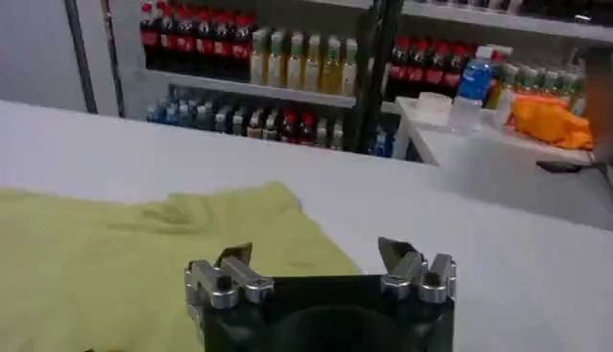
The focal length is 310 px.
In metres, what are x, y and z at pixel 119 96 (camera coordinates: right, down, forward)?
(-0.725, -0.323, 1.186)

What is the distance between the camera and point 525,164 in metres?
0.649

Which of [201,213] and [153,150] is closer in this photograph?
[201,213]

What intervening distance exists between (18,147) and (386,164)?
22.28 inches

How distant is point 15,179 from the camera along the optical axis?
0.380 metres

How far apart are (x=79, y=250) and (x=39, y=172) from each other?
19.0cm

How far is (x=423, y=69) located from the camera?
1.198 m

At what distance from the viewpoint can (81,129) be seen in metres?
0.524

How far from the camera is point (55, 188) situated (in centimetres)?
37.2

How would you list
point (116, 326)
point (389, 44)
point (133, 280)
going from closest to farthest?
1. point (116, 326)
2. point (133, 280)
3. point (389, 44)

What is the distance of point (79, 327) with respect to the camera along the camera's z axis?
0.224m

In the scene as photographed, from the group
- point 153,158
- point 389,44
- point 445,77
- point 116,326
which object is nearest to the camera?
point 116,326

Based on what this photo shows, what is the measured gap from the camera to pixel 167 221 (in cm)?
33.8

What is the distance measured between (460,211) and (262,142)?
1.124ft

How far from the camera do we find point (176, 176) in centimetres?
43.1

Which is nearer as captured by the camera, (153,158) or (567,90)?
(153,158)

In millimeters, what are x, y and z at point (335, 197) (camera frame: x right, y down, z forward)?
(37, 23, 434)

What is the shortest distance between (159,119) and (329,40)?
77.1 centimetres

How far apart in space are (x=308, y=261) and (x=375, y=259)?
7.4 cm

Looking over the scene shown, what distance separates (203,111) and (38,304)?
1148mm

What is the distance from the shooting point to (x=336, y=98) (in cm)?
121.9

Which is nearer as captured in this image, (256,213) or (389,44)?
(256,213)

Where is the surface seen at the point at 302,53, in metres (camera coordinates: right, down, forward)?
(-0.025, -0.485, 1.188)
